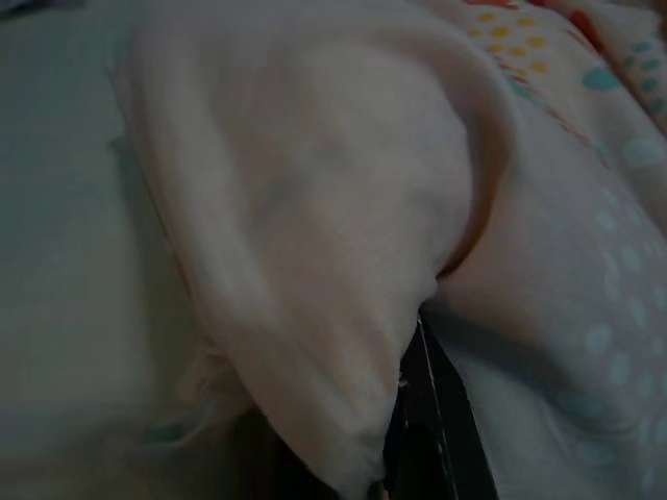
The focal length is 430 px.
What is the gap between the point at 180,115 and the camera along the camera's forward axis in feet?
0.310

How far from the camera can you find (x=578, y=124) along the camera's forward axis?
159 mm

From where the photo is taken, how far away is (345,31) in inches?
3.71

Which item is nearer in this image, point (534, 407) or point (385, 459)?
point (385, 459)

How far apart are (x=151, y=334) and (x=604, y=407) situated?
0.875ft

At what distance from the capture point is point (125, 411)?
0.251 m

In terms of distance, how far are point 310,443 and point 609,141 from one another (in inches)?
6.32

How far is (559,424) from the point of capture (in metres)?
0.090

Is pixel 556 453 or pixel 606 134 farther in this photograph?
pixel 606 134

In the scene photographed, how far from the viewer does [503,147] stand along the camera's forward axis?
83 mm

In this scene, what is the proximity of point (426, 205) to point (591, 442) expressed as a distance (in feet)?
0.208

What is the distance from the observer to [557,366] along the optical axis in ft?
0.268

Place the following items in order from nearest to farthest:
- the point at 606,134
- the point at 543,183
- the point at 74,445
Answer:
1. the point at 543,183
2. the point at 606,134
3. the point at 74,445

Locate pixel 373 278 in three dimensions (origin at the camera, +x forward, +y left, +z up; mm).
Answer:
(66, -6, -5)

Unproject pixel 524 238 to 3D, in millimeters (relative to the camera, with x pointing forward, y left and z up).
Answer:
(79, -35, 2)

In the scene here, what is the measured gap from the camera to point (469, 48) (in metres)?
0.089

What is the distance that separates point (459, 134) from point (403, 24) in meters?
0.029

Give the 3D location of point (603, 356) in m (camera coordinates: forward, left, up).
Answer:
(0.083, -0.053, -0.021)

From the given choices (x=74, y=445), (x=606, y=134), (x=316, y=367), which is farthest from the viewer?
(x=74, y=445)

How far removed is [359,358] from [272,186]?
0.034m

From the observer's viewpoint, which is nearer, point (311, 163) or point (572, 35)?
point (311, 163)

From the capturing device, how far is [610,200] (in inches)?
4.13
